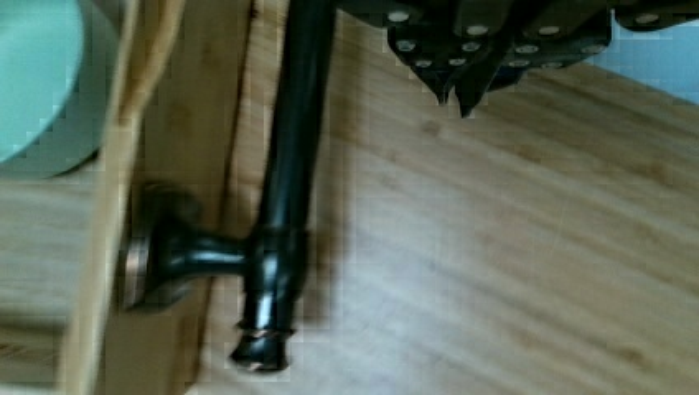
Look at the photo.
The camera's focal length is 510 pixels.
### From where this photo was taken, how far away is the spot at pixel (295,336) (metres)? Tell me briefly.
0.270 meters from the camera.

### From the camera, how far is the spot at pixel (625,176) (metres)? Tell me briefly.
Looks like 0.264 meters.

### Estimate depth: the spot at pixel (27,111). [metres] Tell me briefly.
Approximately 0.284 meters.

### I want to know how far the spot at pixel (445,372) is from the camera. [metres] Tell me briefly.
Depth: 0.259 meters.

### Please give distance of the spot at pixel (500,331) from the spot at pixel (299,333). [metres] Tell me briefly.
About 0.104 meters.

### What depth does the camera see the spot at pixel (500,331) at (metres)? Tell me briefly.
0.259 meters from the camera.

### From where this photo was taken, how far away is the spot at pixel (356,269) (metres)? Answer in a sentence.
The spot at pixel (356,269) sits about 0.272 meters away.

